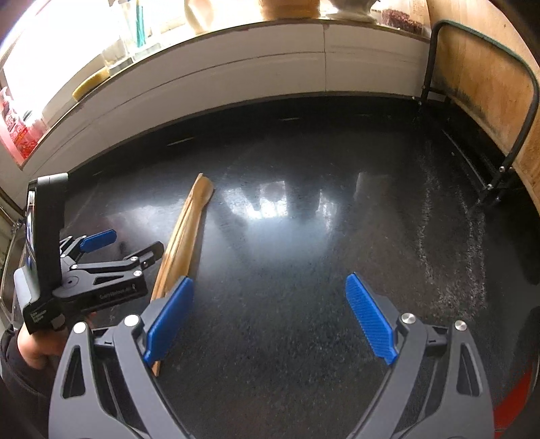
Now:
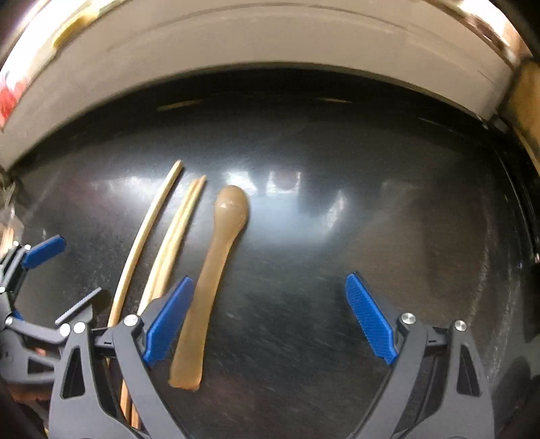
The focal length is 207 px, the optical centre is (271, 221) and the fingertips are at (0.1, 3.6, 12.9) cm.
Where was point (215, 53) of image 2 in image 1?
[206, 100]
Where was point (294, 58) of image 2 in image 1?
[267, 93]
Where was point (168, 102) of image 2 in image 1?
[176, 139]
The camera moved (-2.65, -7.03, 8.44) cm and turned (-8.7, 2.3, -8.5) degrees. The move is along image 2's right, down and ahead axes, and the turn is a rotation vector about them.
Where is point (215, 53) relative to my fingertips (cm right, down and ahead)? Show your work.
In image 1: (206, 100)
Lens distortion: too large to triangulate
Depth ≈ 16.8 cm
Right of the camera ≈ -6.3 cm
Down from the camera ≈ -18.7 cm
Offset = (right, down, depth) - fingertips = (-6.3, -18.7, 16.8) - (0.1, 3.6, 12.9) = (-6.4, -22.3, 3.9) cm
Between the fingers? no
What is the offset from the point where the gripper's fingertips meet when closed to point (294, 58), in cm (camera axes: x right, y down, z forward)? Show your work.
In image 1: (267, 93)
Lens distortion: too large to triangulate
Depth ≈ 17.6 cm
Right of the camera ≈ 2.5 cm
Down from the camera ≈ -18.1 cm
Offset = (right, down, depth) - fingertips = (2.5, -18.1, 17.6) - (0.1, 3.6, 12.9) = (2.4, -21.7, 4.7) cm
Between the fingers? no
